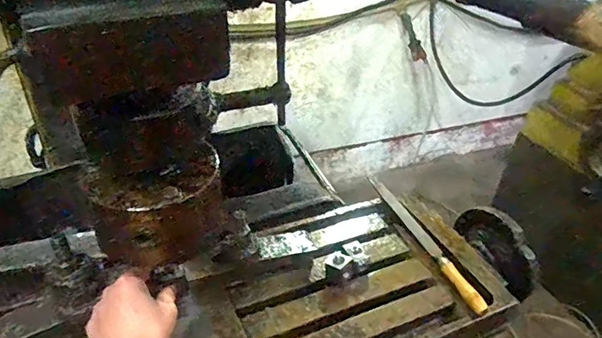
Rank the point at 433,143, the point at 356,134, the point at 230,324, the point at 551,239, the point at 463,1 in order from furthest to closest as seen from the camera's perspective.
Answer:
the point at 433,143 → the point at 356,134 → the point at 463,1 → the point at 551,239 → the point at 230,324

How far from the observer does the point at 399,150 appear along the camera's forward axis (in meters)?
2.306

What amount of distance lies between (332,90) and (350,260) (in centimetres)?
145.8

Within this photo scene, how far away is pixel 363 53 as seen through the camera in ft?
6.202

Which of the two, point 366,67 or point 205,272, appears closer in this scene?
point 205,272

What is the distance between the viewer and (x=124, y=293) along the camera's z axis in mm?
436

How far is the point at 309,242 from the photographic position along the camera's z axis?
0.588 meters

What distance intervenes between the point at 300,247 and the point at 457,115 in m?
2.016

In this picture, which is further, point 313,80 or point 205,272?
point 313,80

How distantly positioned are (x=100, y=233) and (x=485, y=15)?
189.7cm

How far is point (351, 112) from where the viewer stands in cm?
206.8

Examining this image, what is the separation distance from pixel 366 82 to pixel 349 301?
5.044ft

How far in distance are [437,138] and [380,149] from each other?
14.34 inches

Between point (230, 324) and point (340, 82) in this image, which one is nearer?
point (230, 324)

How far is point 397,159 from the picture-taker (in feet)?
7.734

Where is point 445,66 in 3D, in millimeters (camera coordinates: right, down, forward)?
(689, -491, 2190)

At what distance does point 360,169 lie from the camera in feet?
7.471

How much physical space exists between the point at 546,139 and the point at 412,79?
0.624 m

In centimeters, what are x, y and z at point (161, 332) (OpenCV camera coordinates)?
(-13.3, 15.5, 43.4)

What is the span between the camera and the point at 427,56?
6.398ft

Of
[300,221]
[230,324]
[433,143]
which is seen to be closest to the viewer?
[230,324]

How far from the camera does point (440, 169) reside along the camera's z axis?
96.85 inches

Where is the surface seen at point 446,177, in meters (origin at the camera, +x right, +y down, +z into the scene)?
(0.776, 0.043, 2.436)
